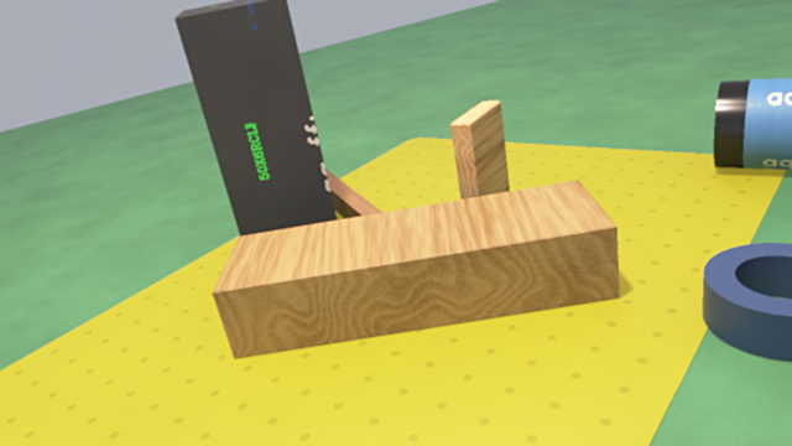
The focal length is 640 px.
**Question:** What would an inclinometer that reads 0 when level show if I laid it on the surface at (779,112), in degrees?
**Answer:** 57

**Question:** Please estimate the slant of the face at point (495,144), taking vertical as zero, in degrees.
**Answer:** 0

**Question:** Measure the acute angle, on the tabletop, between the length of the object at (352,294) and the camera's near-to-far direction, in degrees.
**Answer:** 87

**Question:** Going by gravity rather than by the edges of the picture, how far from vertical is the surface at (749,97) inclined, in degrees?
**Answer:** 55

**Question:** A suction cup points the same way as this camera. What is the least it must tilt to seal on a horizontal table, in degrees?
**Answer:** 66

